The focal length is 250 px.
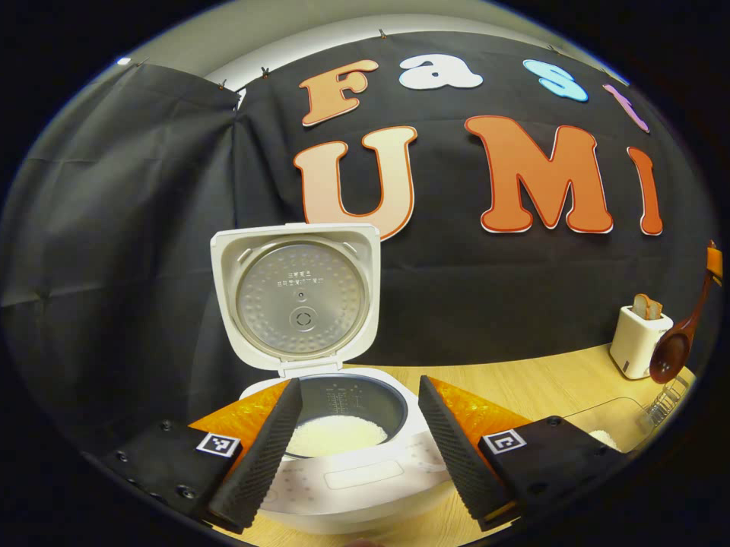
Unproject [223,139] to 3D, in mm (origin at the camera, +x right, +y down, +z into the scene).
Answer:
(-532, -588, 676)

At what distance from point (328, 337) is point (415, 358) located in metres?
0.325

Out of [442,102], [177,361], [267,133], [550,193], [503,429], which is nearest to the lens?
[503,429]

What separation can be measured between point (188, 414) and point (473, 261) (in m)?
0.865

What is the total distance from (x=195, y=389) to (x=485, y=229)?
85.8 centimetres

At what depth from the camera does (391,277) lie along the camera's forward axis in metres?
0.536

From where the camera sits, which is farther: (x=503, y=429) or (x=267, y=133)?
(x=267, y=133)

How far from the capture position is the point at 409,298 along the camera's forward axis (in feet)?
1.763

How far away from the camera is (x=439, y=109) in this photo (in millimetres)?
418

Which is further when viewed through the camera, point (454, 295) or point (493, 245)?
point (454, 295)

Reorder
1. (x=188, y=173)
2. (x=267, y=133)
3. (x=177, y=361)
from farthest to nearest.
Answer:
1. (x=267, y=133)
2. (x=188, y=173)
3. (x=177, y=361)

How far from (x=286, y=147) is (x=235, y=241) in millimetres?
548

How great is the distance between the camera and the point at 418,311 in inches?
21.34

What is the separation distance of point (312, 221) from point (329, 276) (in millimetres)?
306

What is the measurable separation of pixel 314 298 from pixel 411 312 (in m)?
0.282

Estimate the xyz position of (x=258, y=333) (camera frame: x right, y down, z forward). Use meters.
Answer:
(-0.154, 0.099, 0.320)

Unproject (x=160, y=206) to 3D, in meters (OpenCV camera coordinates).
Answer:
(-0.559, -0.216, 0.467)

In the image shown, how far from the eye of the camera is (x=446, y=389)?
11.9 centimetres

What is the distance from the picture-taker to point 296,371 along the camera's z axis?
34.6cm

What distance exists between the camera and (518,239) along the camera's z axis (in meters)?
0.420

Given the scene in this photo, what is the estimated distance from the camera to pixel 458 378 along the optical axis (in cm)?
52.0

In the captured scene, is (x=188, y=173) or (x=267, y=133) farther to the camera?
(x=267, y=133)

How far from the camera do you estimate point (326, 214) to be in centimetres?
56.5
